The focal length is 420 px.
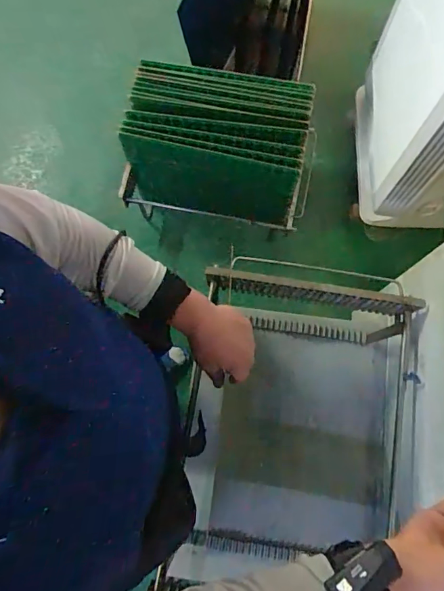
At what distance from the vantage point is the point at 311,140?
142.2 centimetres

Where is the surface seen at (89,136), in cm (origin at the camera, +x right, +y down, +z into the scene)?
(-56.9, -68.2, 182.3)

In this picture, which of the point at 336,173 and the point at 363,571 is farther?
the point at 336,173

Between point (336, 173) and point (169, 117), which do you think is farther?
point (336, 173)

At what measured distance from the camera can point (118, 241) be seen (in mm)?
507

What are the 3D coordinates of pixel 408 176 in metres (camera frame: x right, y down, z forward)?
(0.541, -0.346, 1.230)

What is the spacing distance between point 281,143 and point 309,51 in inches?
28.68

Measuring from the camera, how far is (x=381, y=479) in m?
0.914

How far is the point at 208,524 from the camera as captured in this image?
0.941 meters

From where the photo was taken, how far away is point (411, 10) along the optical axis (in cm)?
139.6

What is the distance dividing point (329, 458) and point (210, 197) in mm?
919

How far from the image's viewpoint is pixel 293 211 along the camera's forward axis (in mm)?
1430

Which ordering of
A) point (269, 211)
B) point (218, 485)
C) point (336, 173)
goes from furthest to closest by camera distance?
point (336, 173) → point (269, 211) → point (218, 485)

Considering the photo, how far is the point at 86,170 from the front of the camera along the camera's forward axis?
180.6 centimetres

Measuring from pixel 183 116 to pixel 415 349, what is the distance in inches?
37.41

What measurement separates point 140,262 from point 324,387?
660mm

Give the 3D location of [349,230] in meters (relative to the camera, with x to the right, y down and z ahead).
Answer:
(0.505, -0.258, 1.678)

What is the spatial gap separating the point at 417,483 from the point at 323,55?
64.74 inches

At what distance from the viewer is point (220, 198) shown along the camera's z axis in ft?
4.782

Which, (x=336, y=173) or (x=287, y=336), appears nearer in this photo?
(x=287, y=336)

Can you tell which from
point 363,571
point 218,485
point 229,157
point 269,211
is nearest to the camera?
point 363,571

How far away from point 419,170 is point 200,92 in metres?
0.691

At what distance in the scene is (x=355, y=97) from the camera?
164.7cm
